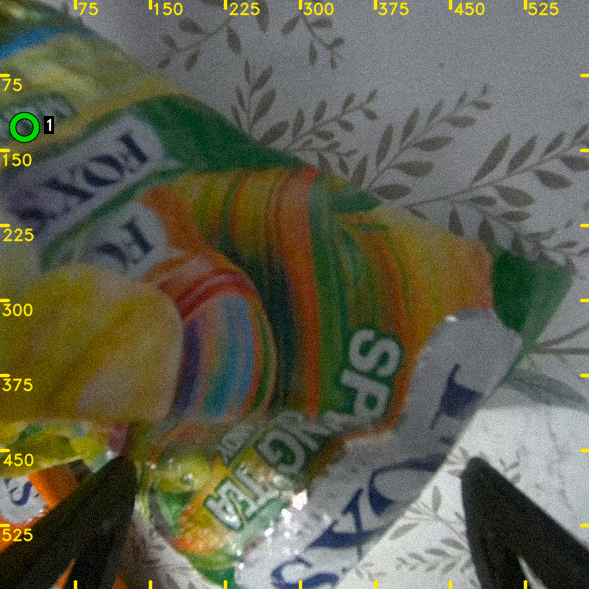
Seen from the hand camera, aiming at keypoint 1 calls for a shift up.
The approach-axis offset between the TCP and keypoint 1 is 1 cm.
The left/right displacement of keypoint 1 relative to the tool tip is 6 cm to the left.
